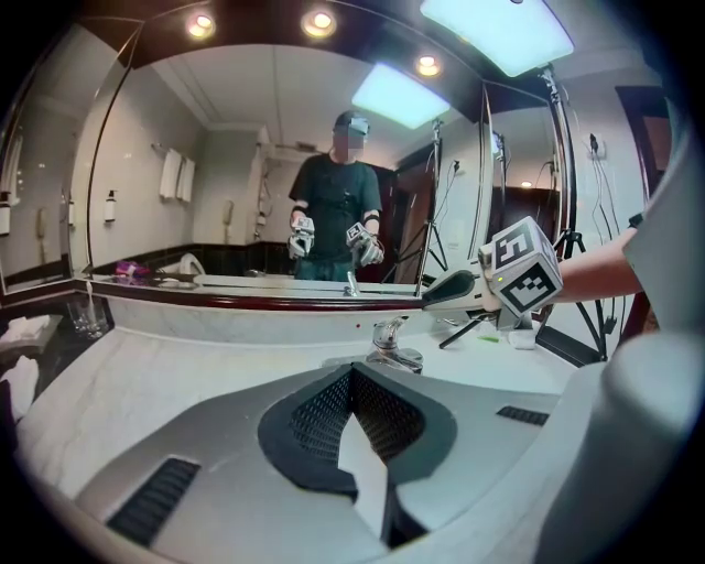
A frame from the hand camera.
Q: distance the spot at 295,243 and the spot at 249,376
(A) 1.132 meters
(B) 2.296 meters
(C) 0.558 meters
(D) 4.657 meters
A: C
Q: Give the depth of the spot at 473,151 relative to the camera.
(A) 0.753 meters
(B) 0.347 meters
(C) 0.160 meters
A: A
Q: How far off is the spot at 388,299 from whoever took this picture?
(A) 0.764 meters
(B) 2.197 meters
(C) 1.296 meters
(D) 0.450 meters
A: D
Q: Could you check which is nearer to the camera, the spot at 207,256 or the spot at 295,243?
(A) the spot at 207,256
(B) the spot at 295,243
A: B
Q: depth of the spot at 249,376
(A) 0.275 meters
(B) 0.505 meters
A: A
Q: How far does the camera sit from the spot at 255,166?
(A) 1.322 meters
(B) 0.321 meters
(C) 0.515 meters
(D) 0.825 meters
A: A
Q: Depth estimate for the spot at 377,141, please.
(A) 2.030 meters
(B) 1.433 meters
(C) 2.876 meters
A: B
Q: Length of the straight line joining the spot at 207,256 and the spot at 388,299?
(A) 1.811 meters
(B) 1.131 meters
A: A
